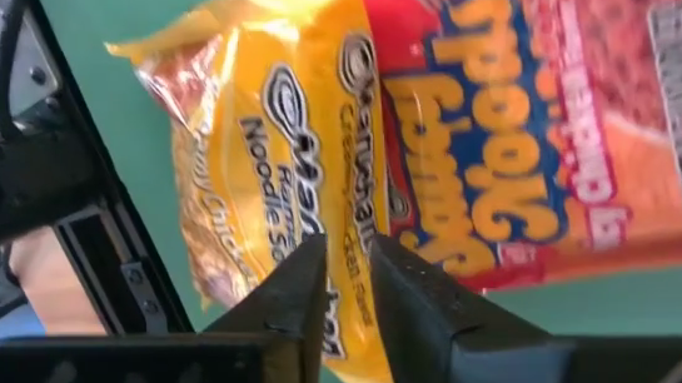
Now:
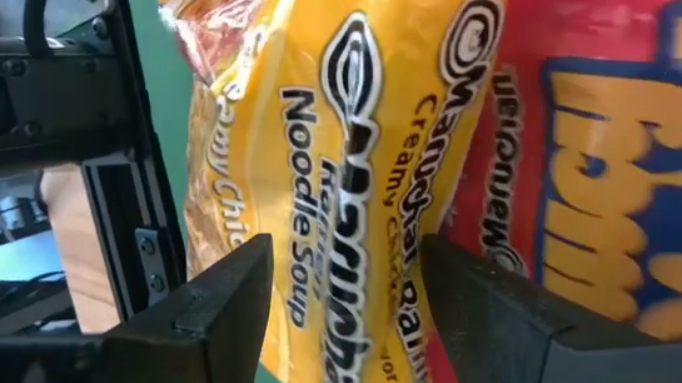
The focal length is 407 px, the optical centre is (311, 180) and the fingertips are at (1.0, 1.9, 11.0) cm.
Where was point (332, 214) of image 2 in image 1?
[294, 202]
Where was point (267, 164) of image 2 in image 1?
[239, 176]
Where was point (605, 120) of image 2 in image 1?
[417, 101]
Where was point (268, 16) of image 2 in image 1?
[219, 68]
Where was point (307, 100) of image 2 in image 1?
[258, 124]
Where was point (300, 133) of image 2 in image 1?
[259, 148]
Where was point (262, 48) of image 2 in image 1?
[219, 92]
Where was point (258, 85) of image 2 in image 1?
[221, 120]
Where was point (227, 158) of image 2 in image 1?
[208, 177]
